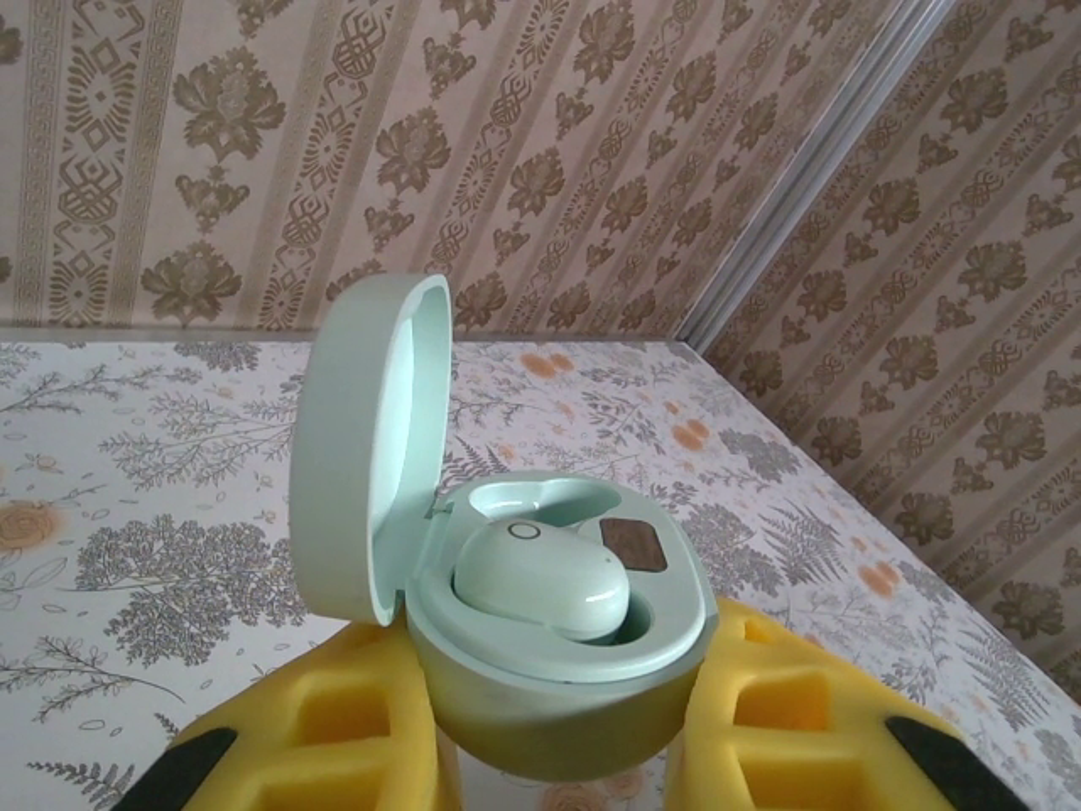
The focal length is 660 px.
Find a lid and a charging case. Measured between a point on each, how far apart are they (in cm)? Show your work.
Lid: pixel (363, 448), depth ≈ 6.2 cm
Charging case: pixel (566, 668), depth ≈ 6.7 cm
Offset in the image plane ≈ 3.0 cm
Depth offset = 6.7 - 6.2 = 0.5 cm
Straight-line distance = sqrt(offset in the image plane^2 + depth offset^2) = sqrt(3.0^2 + 0.5^2) = 3.0 cm
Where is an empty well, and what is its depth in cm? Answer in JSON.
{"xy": [558, 499], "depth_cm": 10.9}
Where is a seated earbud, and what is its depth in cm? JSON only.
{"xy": [537, 583], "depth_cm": 7.5}
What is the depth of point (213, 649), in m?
0.313
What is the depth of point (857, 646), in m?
0.567
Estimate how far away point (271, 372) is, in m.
0.486
